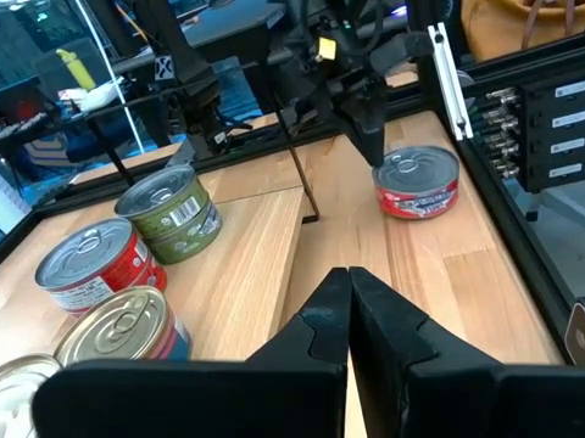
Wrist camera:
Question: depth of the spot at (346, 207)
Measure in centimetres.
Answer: Roughly 44.6 cm.

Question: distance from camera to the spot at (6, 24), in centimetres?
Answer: It's 252.1 cm away.

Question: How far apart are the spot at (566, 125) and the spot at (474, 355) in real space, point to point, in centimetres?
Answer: I get 62.5 cm.

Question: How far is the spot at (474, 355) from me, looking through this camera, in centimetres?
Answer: That's 6.0 cm.

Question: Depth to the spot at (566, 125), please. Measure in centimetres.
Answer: I'd say 54.5 cm.

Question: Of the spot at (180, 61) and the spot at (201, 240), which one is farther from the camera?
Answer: The spot at (180, 61) sits farther back.

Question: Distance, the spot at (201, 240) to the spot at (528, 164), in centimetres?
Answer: They're about 50.1 cm apart.

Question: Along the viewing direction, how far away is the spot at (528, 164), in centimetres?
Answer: 58.6 cm from the camera.

